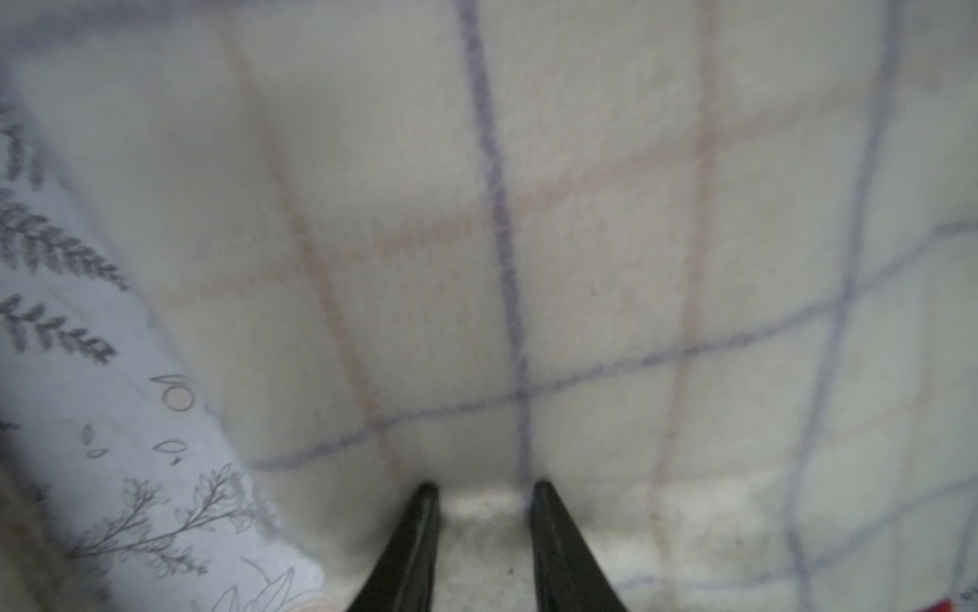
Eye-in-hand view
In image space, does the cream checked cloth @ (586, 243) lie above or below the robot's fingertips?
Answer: Above.
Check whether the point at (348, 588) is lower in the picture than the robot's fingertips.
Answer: Yes.
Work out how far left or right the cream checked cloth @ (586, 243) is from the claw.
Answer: Right: 0.020m.
